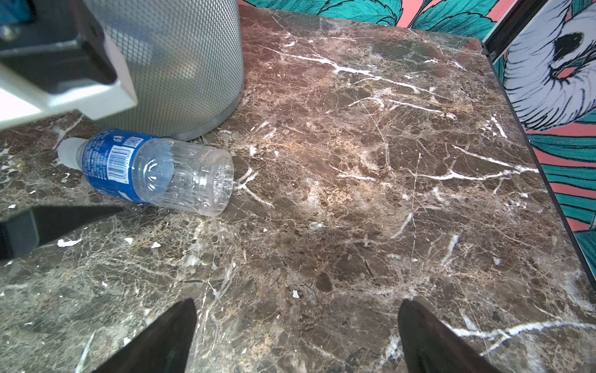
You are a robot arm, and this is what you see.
- How far is the tabletop seen at (355, 200) from me, looking through this camera?
- 249 mm
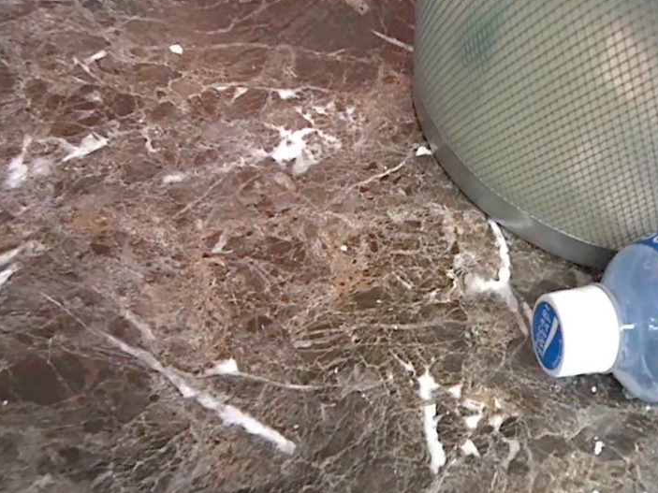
- How far is the spot at (566, 16) from me, looking through this camera?
- 217 mm
